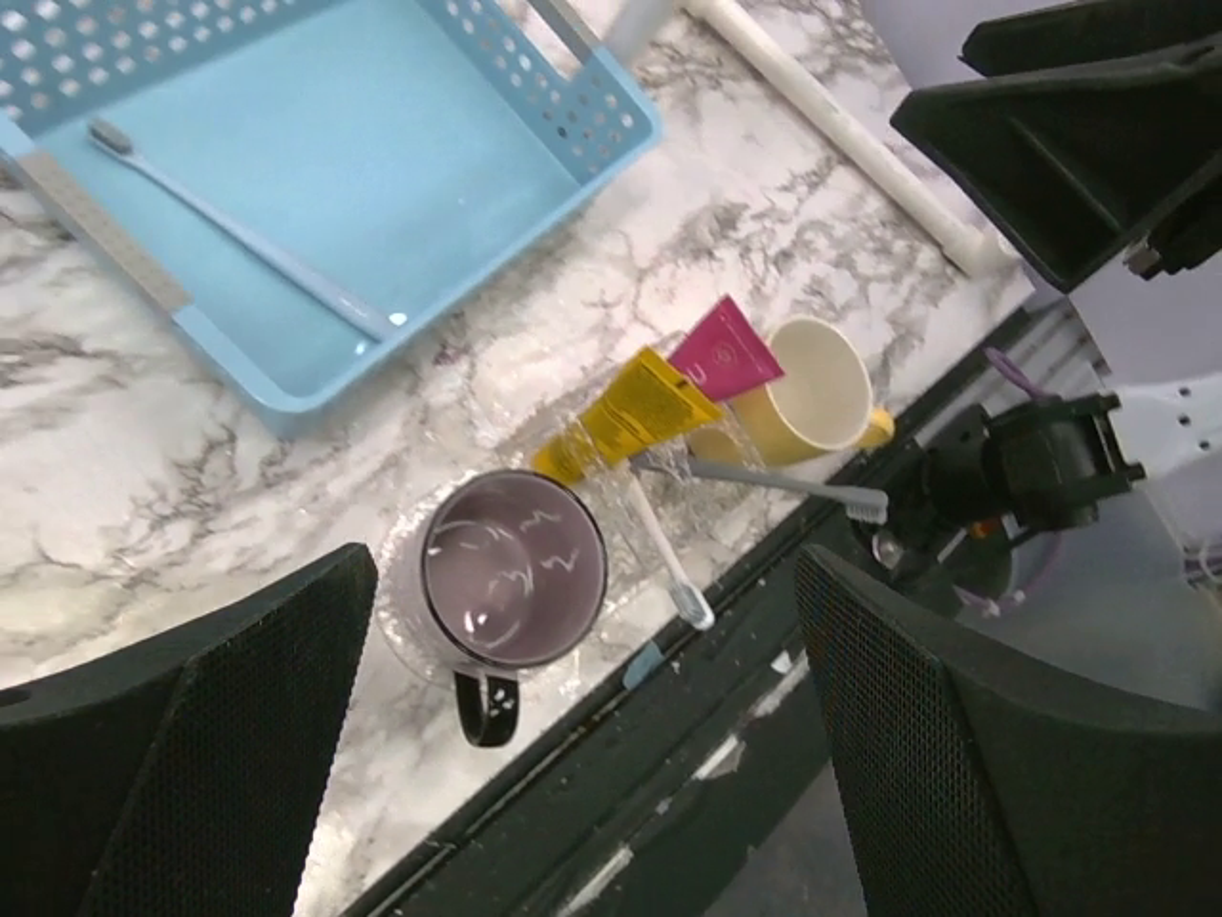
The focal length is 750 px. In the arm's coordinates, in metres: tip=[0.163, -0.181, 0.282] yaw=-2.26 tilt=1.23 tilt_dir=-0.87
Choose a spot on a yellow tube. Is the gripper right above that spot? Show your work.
Yellow tube: at (652, 402)
Spot straight below the gripper: (363, 651)
Error right in the picture ≈ 0.095 m
Error up in the picture ≈ 0.104 m
Picture right, in the arm's axes = (cos(yaw), sin(yaw)) = (cos(-2.26), sin(-2.26)) = (-0.636, -0.772)
Picture up, in the arm's axes = (-sin(yaw), cos(yaw)) = (0.772, -0.636)
Move = error right · picture right + error up · picture up = 0.095 · (-0.636, -0.772) + 0.104 · (0.772, -0.636) = (0.020, -0.139) m
New position = tip + move = (0.163, -0.181) + (0.020, -0.139) = (0.183, -0.320) m
Length of the move = √(0.020² + (-0.139)²) = 0.140 m
Lined up (within 0.02 m)? 0.140 ≥ 0.02, so no
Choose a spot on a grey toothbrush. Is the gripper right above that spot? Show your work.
Grey toothbrush: at (107, 138)
Spot straight below the gripper: (363, 651)
Error right in the picture ≈ -0.152 m
Error up in the picture ≈ 0.243 m
Picture right, in the arm's axes = (cos(yaw), sin(yaw)) = (cos(-2.26), sin(-2.26)) = (-0.636, -0.772)
Picture up, in the arm's axes = (-sin(yaw), cos(yaw)) = (0.772, -0.636)
Move = error right · picture right + error up · picture up = -0.152 · (-0.636, -0.772) + 0.243 · (0.772, -0.636) = (0.284, -0.037) m
New position = tip + move = (0.163, -0.181) + (0.284, -0.037) = (0.447, -0.218) m
Length of the move = √(0.284² + (-0.037)²) = 0.286 m
Lined up (within 0.02 m)? 0.286 ≥ 0.02, so no
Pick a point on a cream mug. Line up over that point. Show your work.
Cream mug: at (816, 411)
Spot straight below the gripper: (363, 651)
Error right in the picture ≈ 0.247 m
Error up in the picture ≈ 0.149 m
Picture right, in the arm's axes = (cos(yaw), sin(yaw)) = (cos(-2.26), sin(-2.26)) = (-0.636, -0.772)
Picture up, in the arm's axes = (-sin(yaw), cos(yaw)) = (0.772, -0.636)
Move = error right · picture right + error up · picture up = 0.247 · (-0.636, -0.772) + 0.149 · (0.772, -0.636) = (-0.042, -0.285) m
New position = tip + move = (0.163, -0.181) + (-0.042, -0.285) = (0.121, -0.466) m
Length of the move = √((-0.042)² + (-0.285)²) = 0.288 m
Lined up before the move (within 0.02 m)? 0.288 ≥ 0.02, so no
